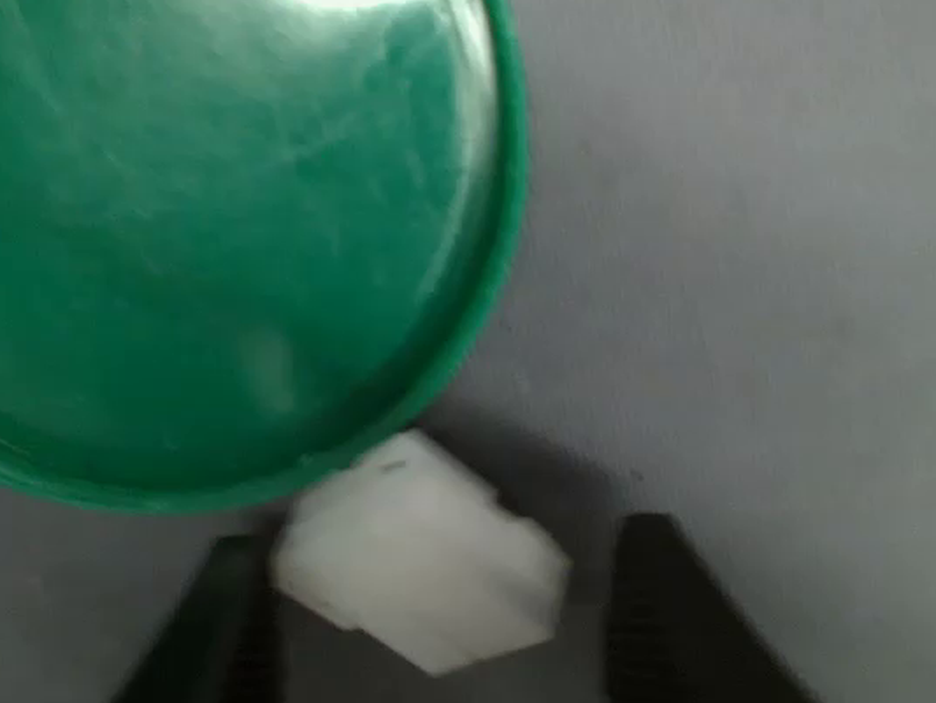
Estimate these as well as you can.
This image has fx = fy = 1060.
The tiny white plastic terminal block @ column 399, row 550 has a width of 0.029m.
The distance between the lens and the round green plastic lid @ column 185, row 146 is 0.123m.
